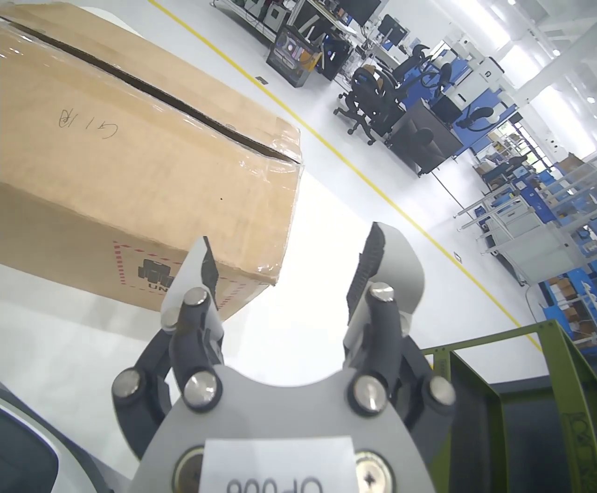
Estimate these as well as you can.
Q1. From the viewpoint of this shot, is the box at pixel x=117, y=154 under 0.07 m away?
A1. Nope

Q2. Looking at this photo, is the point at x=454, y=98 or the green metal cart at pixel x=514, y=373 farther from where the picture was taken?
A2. The point at x=454, y=98

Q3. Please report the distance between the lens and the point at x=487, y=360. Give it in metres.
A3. 1.76 m

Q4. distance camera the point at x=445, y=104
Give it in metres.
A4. 2.87 m

